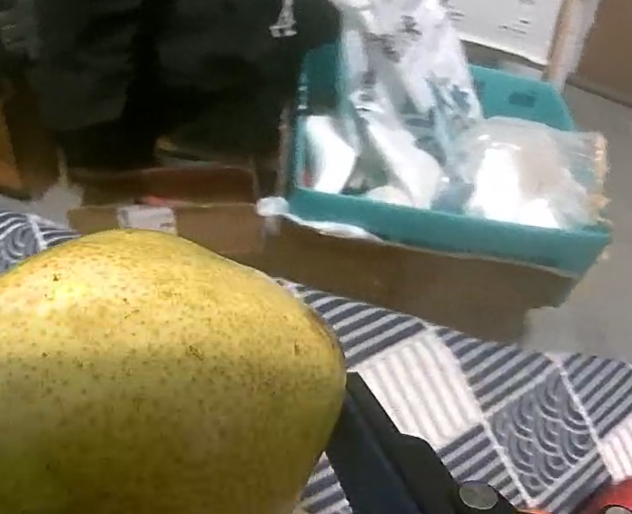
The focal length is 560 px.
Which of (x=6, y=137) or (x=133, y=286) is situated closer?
(x=133, y=286)

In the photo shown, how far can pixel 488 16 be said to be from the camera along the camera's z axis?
67.0cm

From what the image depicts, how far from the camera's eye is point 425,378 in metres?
0.366

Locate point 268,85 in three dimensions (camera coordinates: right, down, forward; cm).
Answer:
(-4.9, -19.5, 62.3)

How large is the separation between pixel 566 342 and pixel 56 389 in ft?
3.159

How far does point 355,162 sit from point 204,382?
0.519 meters

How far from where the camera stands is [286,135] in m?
0.596

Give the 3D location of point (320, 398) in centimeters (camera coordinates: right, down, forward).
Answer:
(0.2, 2.5, 10.1)

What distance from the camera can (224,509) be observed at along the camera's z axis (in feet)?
0.285

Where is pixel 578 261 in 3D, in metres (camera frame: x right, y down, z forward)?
(0.283, 0.007, 0.547)

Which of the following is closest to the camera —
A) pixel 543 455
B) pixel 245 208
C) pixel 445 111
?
pixel 543 455

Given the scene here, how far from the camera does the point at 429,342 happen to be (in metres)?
0.374

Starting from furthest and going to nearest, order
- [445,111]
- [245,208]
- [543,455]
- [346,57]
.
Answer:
[245,208] > [445,111] > [346,57] > [543,455]

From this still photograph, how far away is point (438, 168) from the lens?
1.878ft

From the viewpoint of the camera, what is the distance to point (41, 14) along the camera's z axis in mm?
484

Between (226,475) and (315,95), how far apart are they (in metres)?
0.580

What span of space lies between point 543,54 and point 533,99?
0.069 m

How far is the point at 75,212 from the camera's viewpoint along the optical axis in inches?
28.94

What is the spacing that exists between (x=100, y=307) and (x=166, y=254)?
1.7 centimetres

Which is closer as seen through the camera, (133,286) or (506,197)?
(133,286)

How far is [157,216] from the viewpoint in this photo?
72.4 cm

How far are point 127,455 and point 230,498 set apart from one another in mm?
20

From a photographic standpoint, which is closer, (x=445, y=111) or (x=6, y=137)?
(x=445, y=111)
